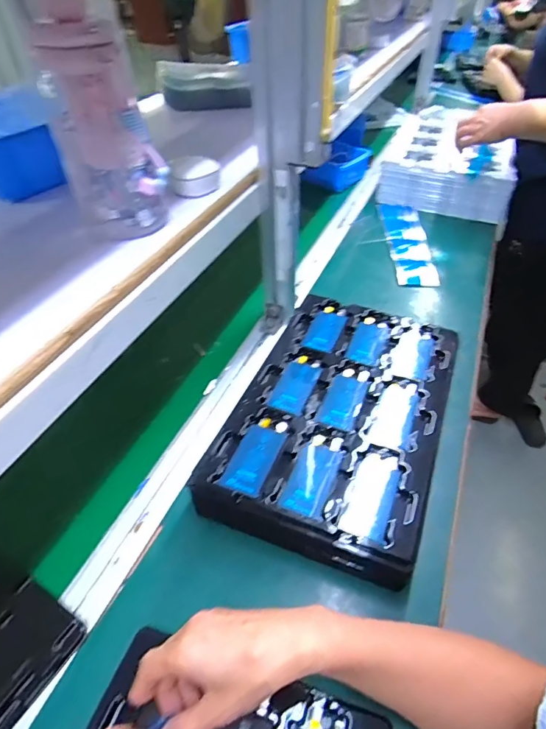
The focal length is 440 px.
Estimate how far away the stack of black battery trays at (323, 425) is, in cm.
53.6
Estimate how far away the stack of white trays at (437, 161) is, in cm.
104.0
